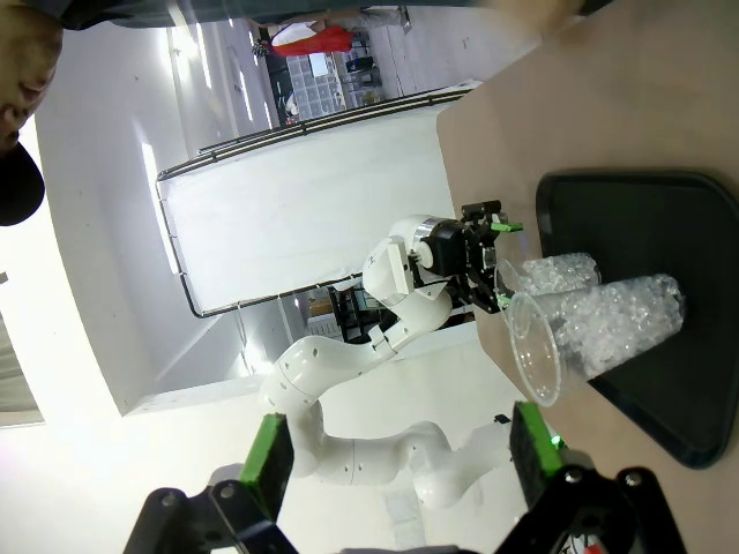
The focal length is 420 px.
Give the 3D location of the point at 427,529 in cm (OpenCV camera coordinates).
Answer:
(35.4, 145.4, 220.1)

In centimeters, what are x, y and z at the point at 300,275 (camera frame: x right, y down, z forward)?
(-40.4, -8.5, 240.2)

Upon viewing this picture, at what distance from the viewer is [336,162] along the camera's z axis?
226.0 cm

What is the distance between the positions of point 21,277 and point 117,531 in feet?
5.69

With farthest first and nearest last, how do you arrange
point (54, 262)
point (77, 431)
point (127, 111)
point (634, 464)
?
point (127, 111) → point (77, 431) → point (54, 262) → point (634, 464)

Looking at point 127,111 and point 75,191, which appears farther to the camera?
point 127,111

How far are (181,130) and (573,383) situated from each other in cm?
429.1

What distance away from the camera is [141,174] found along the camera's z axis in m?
2.79

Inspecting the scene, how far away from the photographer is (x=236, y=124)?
219.88 inches

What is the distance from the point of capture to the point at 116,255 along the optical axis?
2306mm

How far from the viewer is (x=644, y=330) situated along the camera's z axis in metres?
0.28

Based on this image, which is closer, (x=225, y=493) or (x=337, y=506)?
(x=225, y=493)

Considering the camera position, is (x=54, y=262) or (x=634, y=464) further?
(x=54, y=262)

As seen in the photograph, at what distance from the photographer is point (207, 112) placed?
4.46 meters

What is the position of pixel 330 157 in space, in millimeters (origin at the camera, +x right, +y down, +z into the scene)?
(-219, -750, 2255)

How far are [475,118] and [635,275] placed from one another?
426 mm

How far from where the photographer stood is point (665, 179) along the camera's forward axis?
0.26 metres

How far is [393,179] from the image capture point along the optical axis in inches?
89.80

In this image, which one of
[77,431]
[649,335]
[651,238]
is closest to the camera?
[649,335]

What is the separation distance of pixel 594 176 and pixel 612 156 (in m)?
0.03

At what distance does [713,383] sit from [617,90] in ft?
0.89

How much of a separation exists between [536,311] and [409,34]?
14.161ft

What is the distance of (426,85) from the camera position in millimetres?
3741
